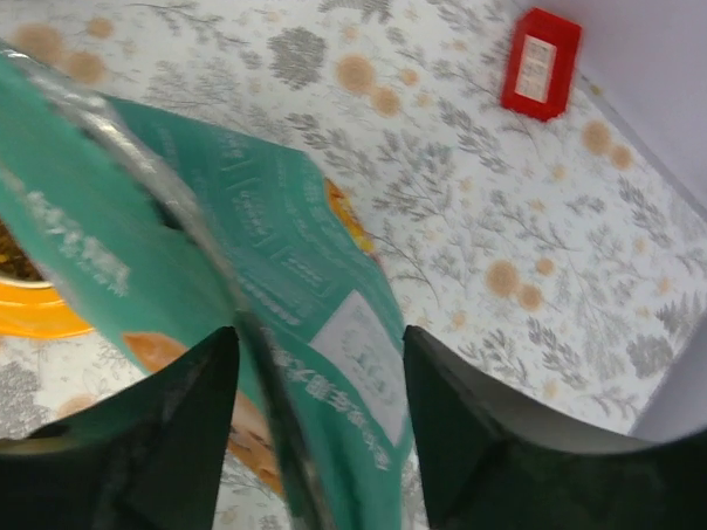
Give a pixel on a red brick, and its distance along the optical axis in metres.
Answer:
(540,63), 0.570 metres

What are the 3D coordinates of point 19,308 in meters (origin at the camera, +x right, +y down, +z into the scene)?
(-0.265, 0.034, 0.381)

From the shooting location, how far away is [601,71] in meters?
0.59

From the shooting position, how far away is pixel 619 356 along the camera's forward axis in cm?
60.0

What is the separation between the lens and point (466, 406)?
0.283ft

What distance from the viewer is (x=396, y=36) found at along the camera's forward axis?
0.53 metres

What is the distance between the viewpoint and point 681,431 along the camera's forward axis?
57.9cm

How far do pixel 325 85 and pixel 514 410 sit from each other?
1.524 ft

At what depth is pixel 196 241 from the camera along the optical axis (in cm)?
12.7

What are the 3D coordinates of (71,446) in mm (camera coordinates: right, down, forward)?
(-35, 23, 60)

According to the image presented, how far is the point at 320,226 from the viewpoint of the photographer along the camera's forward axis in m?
0.29

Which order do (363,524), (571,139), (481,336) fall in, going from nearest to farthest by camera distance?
(363,524) → (481,336) → (571,139)

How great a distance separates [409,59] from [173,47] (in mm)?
233

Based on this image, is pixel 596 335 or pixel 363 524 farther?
pixel 596 335

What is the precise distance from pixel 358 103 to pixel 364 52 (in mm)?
53

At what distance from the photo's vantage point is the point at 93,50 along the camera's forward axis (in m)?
0.44

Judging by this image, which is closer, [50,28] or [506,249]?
[50,28]
